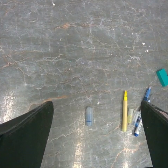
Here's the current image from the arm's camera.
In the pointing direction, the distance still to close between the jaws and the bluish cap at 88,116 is 8.6 centimeters.
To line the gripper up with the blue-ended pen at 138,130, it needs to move 10.8 centimeters right.
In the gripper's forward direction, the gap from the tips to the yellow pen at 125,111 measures 11.3 centimeters.
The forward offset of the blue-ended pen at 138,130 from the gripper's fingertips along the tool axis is 8.0 centimeters.
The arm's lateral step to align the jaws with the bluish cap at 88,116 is 2.0 centimeters left.
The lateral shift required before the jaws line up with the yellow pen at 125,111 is 7.2 centimeters right.
